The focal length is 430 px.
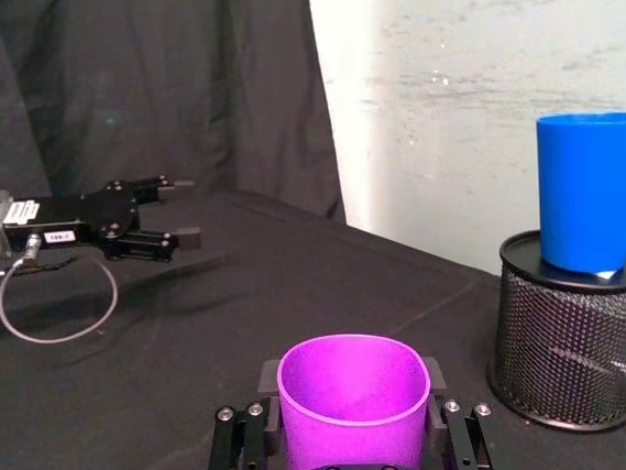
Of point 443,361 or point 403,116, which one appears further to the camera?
point 403,116

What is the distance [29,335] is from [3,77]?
466mm

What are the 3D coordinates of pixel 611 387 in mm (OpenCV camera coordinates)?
(171, 88, 243)

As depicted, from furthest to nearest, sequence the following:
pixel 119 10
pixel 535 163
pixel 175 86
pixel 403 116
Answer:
pixel 403 116 → pixel 175 86 → pixel 119 10 → pixel 535 163

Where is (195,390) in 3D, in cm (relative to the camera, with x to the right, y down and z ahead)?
(-8.7, 11.4, 31.9)

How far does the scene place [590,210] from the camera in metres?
0.224

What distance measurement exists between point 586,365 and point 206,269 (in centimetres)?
41.0

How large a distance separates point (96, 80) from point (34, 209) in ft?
1.547

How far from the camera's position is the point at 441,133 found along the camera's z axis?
0.803 m

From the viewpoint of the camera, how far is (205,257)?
56.8 cm

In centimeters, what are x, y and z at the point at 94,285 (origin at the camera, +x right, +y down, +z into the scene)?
(-25.8, 6.0, 51.1)

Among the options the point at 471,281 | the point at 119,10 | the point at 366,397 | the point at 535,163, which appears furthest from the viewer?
the point at 119,10

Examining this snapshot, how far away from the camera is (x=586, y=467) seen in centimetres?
22.9

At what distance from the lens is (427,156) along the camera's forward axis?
0.847 meters

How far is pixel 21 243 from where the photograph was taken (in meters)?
0.351

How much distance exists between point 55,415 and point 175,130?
2.036 feet

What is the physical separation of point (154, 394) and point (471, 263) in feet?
2.164

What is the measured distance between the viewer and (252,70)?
87.4 cm

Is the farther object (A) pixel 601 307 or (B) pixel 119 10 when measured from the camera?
(B) pixel 119 10

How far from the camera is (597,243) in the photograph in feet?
0.751

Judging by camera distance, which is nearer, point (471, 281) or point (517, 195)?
point (471, 281)

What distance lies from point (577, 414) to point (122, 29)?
32.51 inches

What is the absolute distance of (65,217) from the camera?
35.8 centimetres
